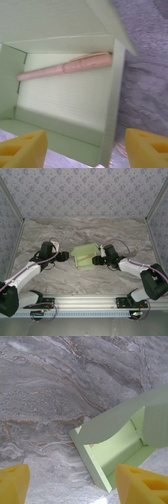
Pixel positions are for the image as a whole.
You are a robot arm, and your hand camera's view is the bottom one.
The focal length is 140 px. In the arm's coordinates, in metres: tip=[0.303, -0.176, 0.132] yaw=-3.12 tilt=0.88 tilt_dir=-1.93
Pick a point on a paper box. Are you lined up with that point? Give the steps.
Paper box: pixel (114, 451)
Where the gripper would land if it went straight down: (38, 471)
Error right in the image ~ 0.140 m
Error up in the image ~ 0.034 m
Image right, in the arm's axes = (cos(yaw), sin(yaw)) = (cos(-3.12), sin(-3.12)) = (-1.000, -0.022)
Image up, in the arm's axes = (-sin(yaw), cos(yaw)) = (0.022, -1.000)
Move = error right * image right + error up * image up = 0.140 * (-1.000, -0.022) + 0.034 * (0.022, -1.000) = (-0.139, -0.037) m
Goal = tip + move = (0.303, -0.176) + (-0.139, -0.037) = (0.164, -0.213) m
Distance to move = sqrt((-0.139)**2 + (-0.037)**2) = 0.144 m
Lined up (within 0.02 m)? 0.144 >= 0.02, so no
